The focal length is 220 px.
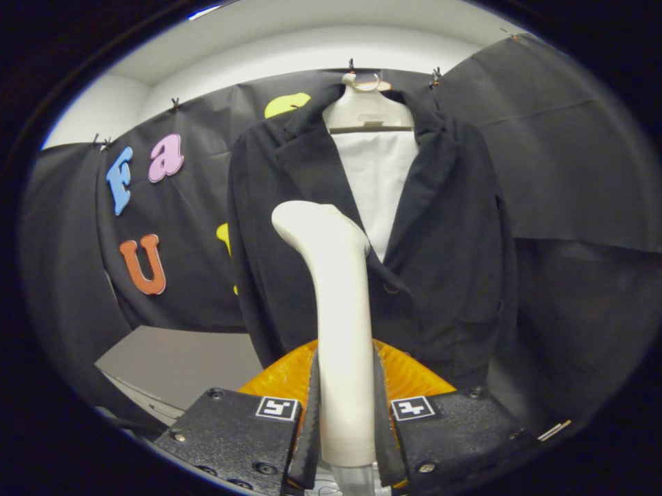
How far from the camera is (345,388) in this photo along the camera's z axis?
9.0 centimetres

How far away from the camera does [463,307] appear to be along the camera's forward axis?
0.252 meters

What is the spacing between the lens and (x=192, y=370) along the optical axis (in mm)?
328

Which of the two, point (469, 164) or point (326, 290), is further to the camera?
point (469, 164)

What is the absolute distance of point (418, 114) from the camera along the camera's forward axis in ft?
0.824

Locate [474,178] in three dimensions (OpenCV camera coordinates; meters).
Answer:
(0.195, -0.114, 0.246)

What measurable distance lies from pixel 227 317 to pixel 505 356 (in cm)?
104.4

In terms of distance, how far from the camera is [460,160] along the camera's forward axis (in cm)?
24.6

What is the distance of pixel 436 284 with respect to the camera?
0.255 metres

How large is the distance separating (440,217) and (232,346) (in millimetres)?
520

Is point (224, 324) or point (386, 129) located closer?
point (386, 129)

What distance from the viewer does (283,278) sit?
0.253m

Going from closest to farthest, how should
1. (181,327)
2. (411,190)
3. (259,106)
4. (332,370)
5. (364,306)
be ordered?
(332,370), (364,306), (411,190), (259,106), (181,327)

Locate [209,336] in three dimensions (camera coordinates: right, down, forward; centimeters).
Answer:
(-32.5, 26.2, 47.6)

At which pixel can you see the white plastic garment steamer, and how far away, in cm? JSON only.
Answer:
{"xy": [338, 310], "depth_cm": 12.1}

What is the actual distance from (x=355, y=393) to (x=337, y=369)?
0.018 metres

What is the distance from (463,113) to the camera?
0.524 meters

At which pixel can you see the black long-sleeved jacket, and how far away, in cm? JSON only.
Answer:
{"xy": [447, 240], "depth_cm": 25.3}

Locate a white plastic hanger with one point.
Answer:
[366, 109]
